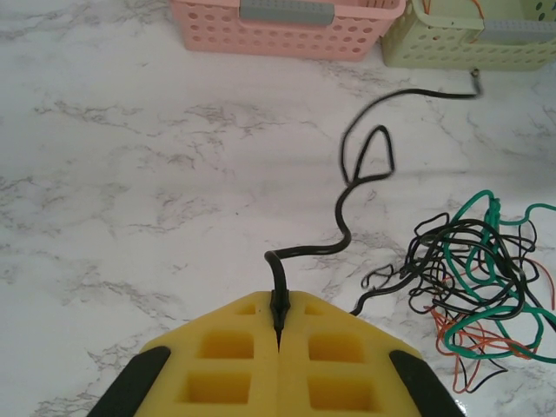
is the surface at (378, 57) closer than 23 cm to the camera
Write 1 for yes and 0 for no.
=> 0
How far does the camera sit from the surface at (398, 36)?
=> 33.7 cm
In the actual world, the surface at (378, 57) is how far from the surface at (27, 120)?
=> 36.4 cm
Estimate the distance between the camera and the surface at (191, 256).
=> 30.4 cm
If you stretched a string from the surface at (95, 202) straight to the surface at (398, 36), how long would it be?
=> 33.2 cm
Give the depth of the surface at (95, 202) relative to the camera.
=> 30.5 cm
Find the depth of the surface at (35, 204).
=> 29.8 cm
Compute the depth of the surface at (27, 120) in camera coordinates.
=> 31.4 cm
